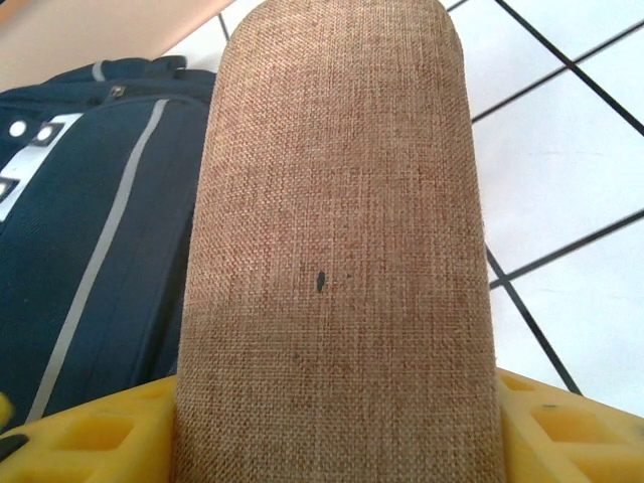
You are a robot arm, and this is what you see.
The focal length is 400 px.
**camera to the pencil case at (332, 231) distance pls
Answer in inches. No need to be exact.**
3 inches

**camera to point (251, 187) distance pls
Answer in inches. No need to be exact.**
3 inches

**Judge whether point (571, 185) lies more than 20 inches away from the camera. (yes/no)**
no

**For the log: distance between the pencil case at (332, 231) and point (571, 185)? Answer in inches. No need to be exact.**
8 inches

